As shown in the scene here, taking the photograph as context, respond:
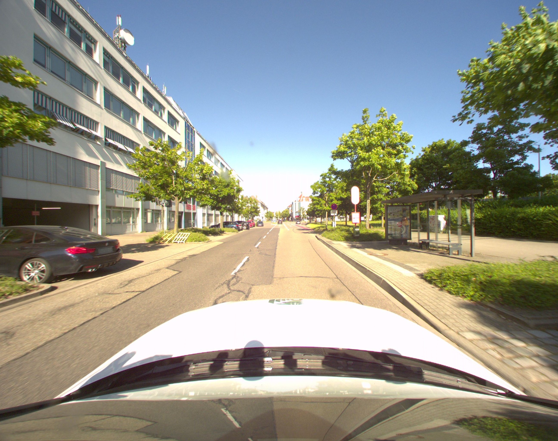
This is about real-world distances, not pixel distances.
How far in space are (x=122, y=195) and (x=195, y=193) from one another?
11.1 m

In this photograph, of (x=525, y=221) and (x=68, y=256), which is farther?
(x=525, y=221)

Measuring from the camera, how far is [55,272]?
5099mm

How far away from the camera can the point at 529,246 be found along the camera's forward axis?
909 centimetres

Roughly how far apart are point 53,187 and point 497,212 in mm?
29993

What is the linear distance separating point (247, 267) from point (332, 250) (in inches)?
210

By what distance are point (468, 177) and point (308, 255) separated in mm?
20923

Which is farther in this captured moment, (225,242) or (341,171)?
(341,171)

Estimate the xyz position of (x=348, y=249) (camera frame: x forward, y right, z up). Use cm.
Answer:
(976, 308, -138)

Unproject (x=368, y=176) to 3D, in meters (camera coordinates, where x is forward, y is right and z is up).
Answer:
(15.45, 6.36, 3.11)

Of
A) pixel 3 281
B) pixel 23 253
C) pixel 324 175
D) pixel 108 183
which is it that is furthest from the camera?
pixel 324 175

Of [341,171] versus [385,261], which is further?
[341,171]

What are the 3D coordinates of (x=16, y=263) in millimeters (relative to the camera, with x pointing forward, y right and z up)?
(5198, -6635, -1078)

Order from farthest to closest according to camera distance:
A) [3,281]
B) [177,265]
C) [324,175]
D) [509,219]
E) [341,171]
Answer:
[324,175]
[341,171]
[509,219]
[177,265]
[3,281]

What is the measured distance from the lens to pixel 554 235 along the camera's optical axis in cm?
1056

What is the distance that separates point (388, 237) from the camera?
36.4ft

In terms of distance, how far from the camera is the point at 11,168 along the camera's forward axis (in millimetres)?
12421

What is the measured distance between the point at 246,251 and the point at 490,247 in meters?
10.8

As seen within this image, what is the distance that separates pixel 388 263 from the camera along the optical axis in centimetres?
638

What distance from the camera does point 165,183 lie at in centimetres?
1483

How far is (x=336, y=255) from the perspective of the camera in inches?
356

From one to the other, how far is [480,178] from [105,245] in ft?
91.9

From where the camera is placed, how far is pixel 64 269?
521 cm
